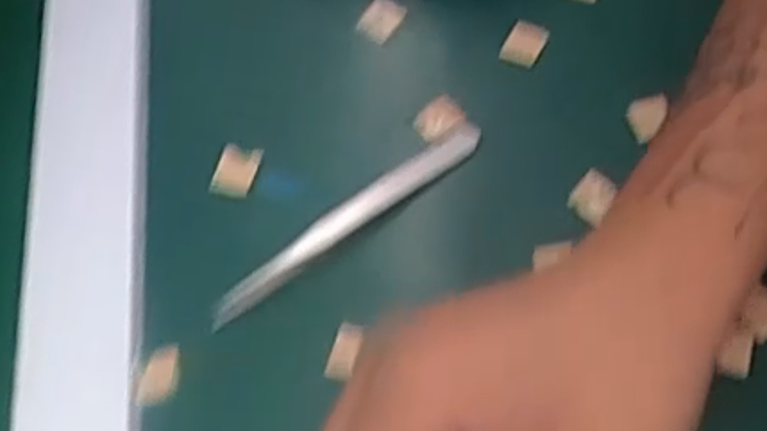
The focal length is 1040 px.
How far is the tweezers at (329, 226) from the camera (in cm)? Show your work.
Edge pixels: (212, 315), (478, 128)
Real size across the view ~ 12.0 cm
Size in the image = sqrt((478 - 212)**2 + (315 - 128)**2) = 325 px
Depth = focal length * real size / size in the image = 1040 * 12.0 / 325 = 38.4 cm
